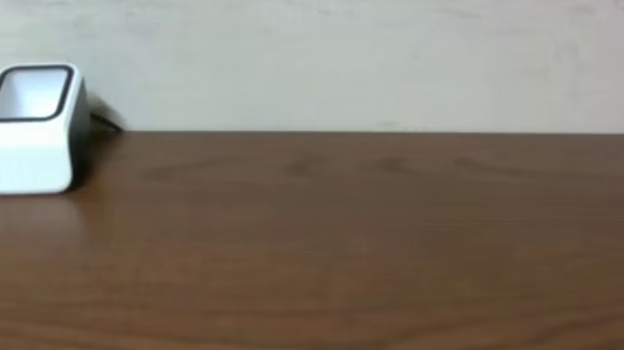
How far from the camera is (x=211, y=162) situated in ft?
1.77

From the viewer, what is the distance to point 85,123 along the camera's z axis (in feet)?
1.77

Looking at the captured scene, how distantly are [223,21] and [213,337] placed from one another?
0.35m

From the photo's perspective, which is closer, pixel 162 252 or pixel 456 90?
pixel 162 252

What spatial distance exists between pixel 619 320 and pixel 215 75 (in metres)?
0.42

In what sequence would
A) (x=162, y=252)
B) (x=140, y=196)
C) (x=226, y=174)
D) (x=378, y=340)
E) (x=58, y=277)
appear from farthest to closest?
(x=226, y=174), (x=140, y=196), (x=162, y=252), (x=58, y=277), (x=378, y=340)

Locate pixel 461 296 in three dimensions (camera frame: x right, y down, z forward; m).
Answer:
(0.098, 0.081, 0.370)

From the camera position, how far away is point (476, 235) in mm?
436

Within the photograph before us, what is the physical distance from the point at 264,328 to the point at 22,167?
276 millimetres

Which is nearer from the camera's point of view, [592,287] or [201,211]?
[592,287]

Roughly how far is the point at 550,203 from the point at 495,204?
46 mm

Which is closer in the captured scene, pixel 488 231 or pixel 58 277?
pixel 58 277

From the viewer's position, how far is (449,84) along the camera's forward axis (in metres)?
0.60

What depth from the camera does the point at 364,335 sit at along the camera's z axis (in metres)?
0.33

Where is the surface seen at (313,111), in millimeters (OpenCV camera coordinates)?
(0, -68, 611)

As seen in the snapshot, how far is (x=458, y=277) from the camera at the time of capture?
0.39m

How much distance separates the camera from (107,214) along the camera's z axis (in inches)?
17.71

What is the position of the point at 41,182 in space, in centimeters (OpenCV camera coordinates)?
(-24.1, 0.6, 47.1)

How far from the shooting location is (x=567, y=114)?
62.0 cm

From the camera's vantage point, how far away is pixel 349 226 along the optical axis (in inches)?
17.38

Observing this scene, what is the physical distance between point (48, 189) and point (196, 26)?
221mm

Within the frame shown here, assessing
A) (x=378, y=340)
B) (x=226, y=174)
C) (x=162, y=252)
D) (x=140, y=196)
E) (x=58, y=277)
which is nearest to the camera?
(x=378, y=340)

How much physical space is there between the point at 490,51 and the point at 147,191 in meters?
0.37
